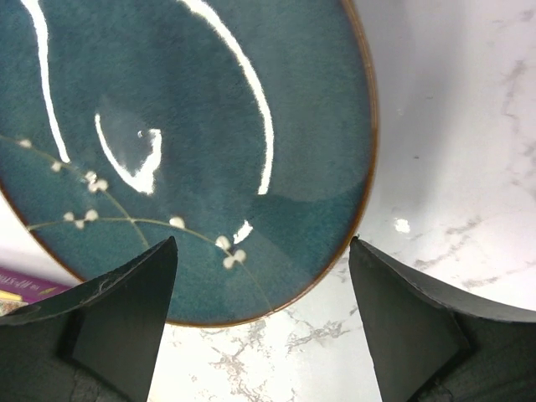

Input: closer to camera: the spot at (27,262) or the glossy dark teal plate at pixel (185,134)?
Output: glossy dark teal plate at pixel (185,134)
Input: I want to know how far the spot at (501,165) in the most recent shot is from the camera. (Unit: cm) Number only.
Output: 14.7
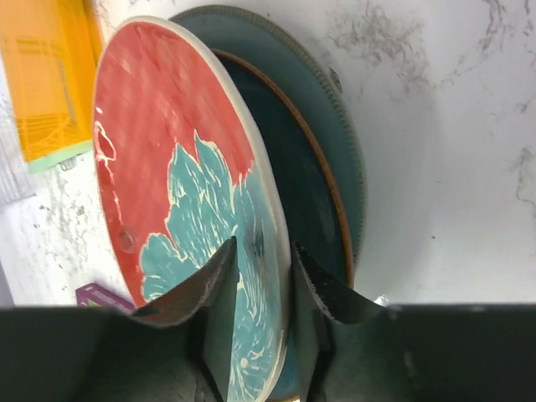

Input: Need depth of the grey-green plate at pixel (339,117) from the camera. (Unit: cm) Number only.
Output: 15.9
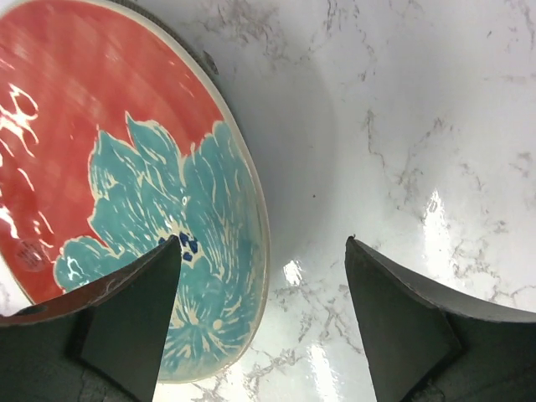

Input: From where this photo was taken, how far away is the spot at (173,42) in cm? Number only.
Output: 13.0
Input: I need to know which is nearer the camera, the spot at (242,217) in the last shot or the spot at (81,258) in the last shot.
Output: spot at (242,217) in the last shot
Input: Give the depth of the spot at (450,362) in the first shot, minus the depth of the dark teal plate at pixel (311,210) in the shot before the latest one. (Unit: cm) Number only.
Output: -7.5
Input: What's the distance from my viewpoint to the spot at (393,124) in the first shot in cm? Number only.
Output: 15.4
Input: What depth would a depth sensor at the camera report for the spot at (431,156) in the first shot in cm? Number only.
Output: 15.5
